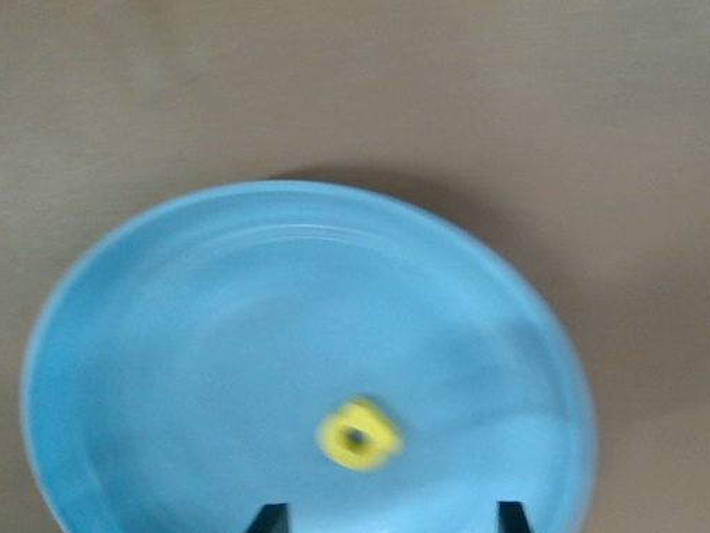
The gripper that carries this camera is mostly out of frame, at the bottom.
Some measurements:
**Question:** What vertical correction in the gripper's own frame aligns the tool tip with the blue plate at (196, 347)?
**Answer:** Up: 0.050 m.

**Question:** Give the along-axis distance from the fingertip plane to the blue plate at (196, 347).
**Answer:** 0.039 m.

